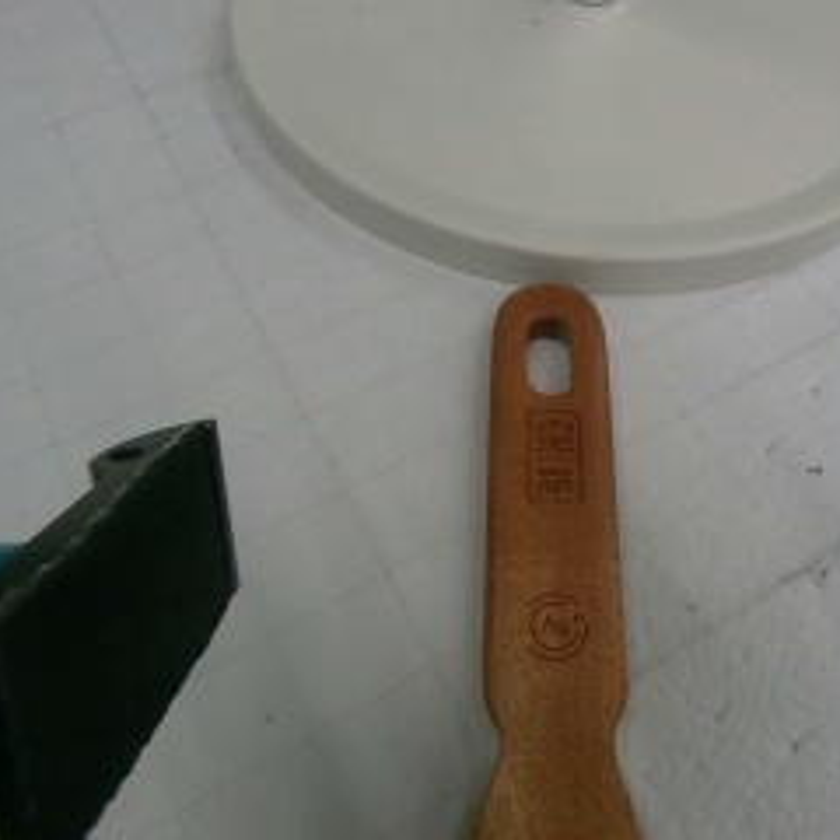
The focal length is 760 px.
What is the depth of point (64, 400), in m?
0.161
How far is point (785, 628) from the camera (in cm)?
14.1
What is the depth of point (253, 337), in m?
0.170
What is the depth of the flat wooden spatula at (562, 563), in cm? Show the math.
Real size ~ 2.4 cm
Endpoints: (488, 563), (621, 563)
Apparent size = 621 - 488 = 133 px
Distance from the camera = focal length * real size / apparent size = 760 * 2.4 / 133 = 13.7 cm
